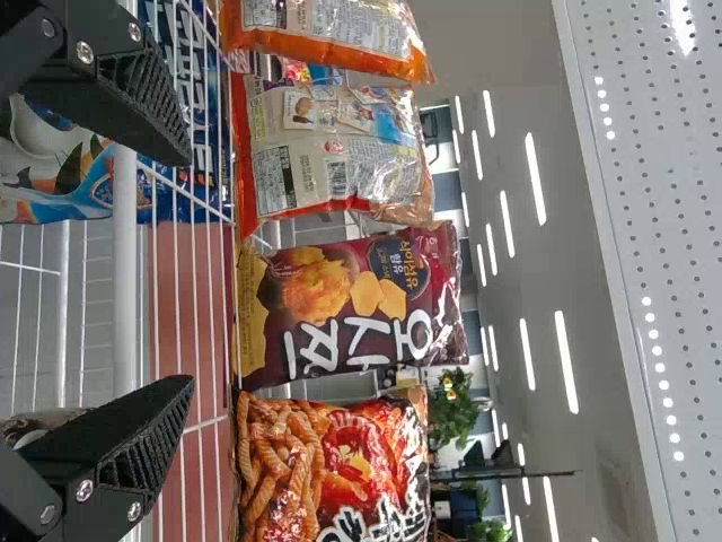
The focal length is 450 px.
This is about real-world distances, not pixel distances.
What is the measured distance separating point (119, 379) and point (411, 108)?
367 mm

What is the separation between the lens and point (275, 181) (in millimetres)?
393

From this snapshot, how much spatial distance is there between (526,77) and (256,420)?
7.399 feet

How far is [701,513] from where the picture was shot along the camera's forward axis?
38.6 centimetres

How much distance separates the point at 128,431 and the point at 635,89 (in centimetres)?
54.4

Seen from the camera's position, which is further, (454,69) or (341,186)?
(454,69)

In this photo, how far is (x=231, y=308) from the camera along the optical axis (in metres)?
0.393

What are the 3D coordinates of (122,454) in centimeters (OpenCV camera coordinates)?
(-5.9, 4.5, 10.6)

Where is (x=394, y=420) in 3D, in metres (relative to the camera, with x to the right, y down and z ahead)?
(0.025, 0.137, 0.398)

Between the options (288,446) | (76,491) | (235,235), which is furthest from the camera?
(235,235)

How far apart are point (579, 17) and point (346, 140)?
311 millimetres

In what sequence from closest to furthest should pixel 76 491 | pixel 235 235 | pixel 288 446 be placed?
pixel 76 491
pixel 288 446
pixel 235 235

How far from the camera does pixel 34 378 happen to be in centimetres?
49.8

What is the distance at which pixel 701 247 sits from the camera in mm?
423

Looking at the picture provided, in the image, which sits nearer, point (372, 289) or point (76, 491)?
point (76, 491)

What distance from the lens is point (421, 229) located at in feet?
1.529

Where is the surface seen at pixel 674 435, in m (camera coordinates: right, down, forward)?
(0.280, 0.152, 0.400)

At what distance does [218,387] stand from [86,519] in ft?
0.977

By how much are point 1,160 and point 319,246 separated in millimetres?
300

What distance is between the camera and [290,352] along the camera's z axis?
375mm

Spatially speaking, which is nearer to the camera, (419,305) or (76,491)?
(76,491)

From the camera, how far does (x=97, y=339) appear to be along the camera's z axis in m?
0.547

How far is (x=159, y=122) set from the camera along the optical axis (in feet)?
0.481
